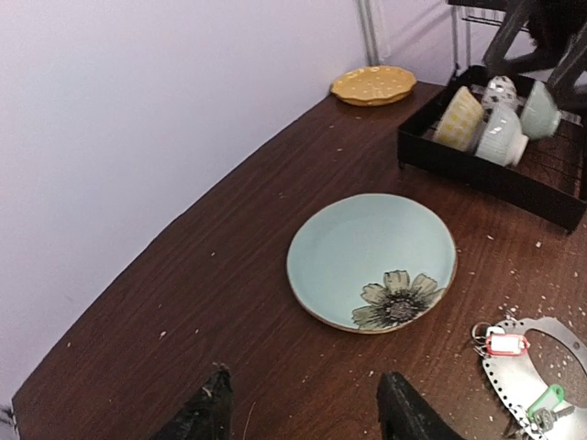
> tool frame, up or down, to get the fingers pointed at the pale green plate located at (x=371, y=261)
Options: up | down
down
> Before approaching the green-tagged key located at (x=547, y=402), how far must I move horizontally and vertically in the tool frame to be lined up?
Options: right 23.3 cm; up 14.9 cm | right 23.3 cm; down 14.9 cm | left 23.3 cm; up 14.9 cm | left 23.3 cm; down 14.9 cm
right 23.3 cm; down 14.9 cm
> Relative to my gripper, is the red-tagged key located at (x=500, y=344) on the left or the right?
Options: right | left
right
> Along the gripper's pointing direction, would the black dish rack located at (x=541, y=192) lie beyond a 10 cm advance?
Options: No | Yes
Yes
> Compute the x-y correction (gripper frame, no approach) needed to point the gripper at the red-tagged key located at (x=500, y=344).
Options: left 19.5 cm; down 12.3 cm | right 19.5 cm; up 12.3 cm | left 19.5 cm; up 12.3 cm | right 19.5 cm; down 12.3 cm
right 19.5 cm; down 12.3 cm
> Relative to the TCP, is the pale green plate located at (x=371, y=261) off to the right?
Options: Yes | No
Yes
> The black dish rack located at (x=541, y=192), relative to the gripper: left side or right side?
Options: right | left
right
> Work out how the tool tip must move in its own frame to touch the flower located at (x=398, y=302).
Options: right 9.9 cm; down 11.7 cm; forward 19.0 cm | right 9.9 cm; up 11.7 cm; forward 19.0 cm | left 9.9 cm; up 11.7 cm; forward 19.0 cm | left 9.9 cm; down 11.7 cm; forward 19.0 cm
right 9.9 cm; down 11.7 cm; forward 19.0 cm
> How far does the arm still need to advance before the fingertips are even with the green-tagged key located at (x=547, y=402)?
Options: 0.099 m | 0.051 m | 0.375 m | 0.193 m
0.051 m
